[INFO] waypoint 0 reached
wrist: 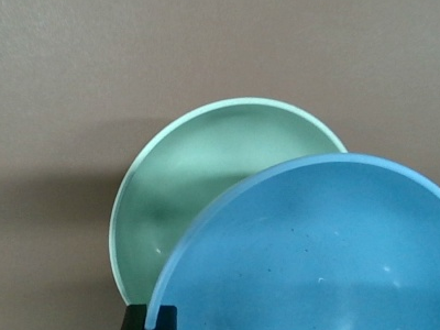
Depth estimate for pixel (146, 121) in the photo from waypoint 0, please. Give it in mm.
249 millimetres
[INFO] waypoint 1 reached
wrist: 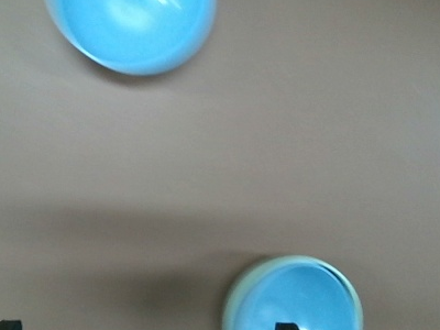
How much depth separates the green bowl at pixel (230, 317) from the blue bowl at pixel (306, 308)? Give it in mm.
61 millimetres
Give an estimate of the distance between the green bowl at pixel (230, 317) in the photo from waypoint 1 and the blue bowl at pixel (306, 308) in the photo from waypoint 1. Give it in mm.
102 millimetres
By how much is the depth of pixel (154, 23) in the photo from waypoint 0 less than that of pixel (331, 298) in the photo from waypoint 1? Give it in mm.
197 millimetres
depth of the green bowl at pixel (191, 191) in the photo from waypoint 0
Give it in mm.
246 millimetres
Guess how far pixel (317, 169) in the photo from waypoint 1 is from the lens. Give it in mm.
466 millimetres
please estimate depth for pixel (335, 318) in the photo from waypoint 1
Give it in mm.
444 millimetres
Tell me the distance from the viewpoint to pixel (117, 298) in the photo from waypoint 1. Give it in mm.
420 millimetres
